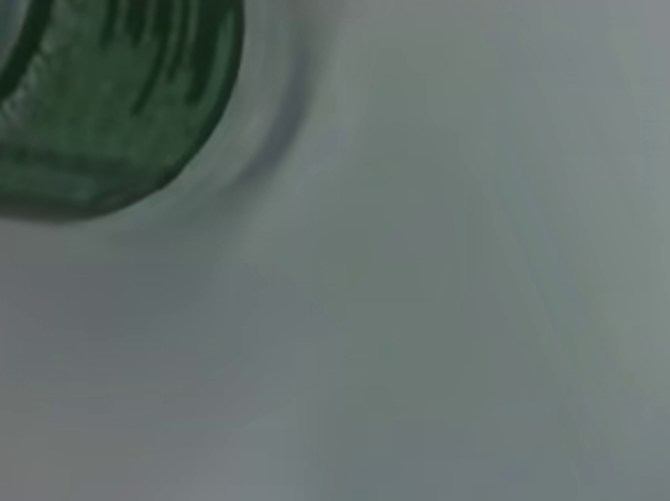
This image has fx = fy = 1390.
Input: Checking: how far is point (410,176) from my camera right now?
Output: ~22.0cm.
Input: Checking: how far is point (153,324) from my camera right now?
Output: ~23.3cm.
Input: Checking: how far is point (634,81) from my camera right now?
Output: ~20.9cm.
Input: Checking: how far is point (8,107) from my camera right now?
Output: ~15.7cm.
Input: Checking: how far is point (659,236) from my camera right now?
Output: ~20.7cm.
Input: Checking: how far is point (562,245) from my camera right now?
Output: ~21.2cm.
